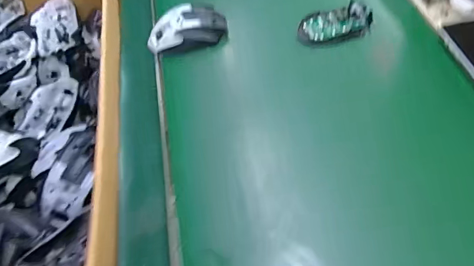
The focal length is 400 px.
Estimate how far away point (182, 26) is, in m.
0.569
